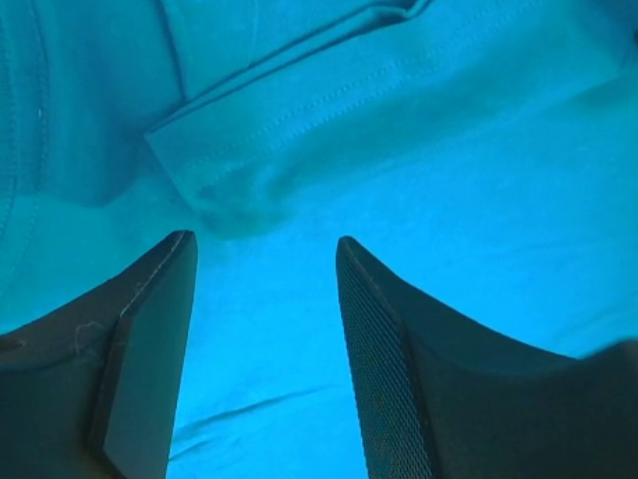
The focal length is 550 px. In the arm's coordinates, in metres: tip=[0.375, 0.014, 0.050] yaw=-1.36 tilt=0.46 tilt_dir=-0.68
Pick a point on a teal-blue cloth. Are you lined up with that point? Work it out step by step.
Teal-blue cloth: pixel (275, 49)
Where the gripper would land: (228, 186)
Offset right in the image: about 0.016 m
Offset up in the image: about 0.042 m
Image right, in the arm's axes = (cos(yaw), sin(yaw)) = (cos(-1.36), sin(-1.36)) = (0.209, -0.978)
Image up, in the arm's axes = (-sin(yaw), cos(yaw)) = (0.978, 0.209)
Move = offset right * image right + offset up * image up = 0.016 * (0.209, -0.978) + 0.042 * (0.978, 0.209) = (0.044, -0.007) m
New position = tip + move = (0.375, 0.014) + (0.044, -0.007) = (0.419, 0.007) m
Distance to move = sqrt(0.044^2 + (-0.007)^2) = 0.045 m
Lined up (within 0.02 m)? 0.045 >= 0.02, so no
